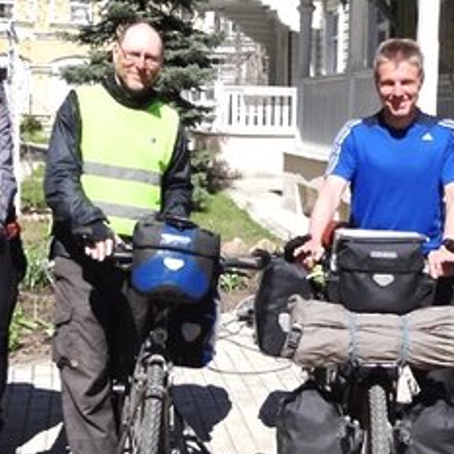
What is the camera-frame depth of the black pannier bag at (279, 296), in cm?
354.7
